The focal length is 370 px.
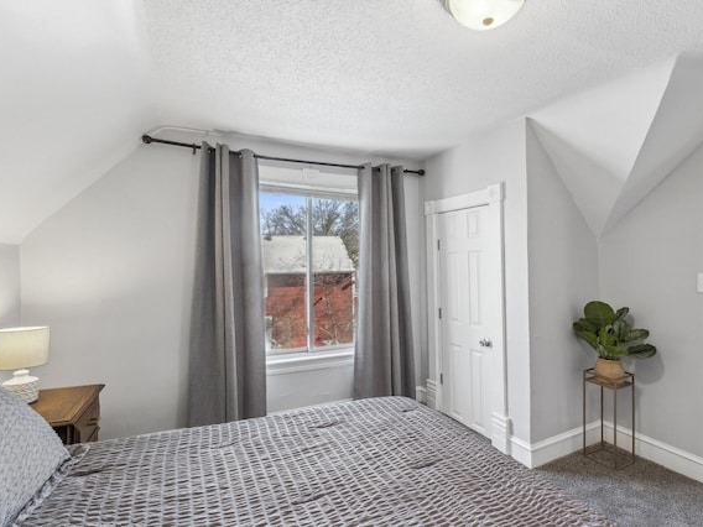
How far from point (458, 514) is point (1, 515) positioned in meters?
1.23

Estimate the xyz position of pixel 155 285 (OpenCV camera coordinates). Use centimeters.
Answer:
(-139, 15, 264)

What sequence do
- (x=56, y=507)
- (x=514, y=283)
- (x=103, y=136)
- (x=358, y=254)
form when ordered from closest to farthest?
1. (x=56, y=507)
2. (x=103, y=136)
3. (x=514, y=283)
4. (x=358, y=254)

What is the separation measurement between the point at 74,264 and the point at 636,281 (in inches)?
151

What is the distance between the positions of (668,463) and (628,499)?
0.56m

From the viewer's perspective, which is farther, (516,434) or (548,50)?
(516,434)

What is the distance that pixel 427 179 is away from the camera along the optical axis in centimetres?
347

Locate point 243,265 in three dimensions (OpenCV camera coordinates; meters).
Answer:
(-0.81, 0.01, 2.77)

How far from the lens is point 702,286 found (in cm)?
222

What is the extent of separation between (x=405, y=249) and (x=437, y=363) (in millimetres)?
1083

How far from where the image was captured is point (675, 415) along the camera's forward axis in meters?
2.38

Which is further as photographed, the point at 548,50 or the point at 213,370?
the point at 213,370

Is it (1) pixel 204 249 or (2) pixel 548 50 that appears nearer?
(2) pixel 548 50

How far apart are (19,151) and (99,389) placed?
1349 mm

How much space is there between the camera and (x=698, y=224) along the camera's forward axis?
7.36 ft

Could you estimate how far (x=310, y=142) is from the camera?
2980mm

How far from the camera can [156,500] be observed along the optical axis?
3.82 feet

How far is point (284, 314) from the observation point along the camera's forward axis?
3.15 meters

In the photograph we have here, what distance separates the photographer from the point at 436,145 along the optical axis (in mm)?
3054

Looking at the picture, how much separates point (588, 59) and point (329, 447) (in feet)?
7.02

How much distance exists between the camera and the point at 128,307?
2.56m

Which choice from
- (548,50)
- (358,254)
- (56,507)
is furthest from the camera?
(358,254)

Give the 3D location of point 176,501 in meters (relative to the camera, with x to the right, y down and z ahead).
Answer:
(-0.54, 0.74, 1.16)
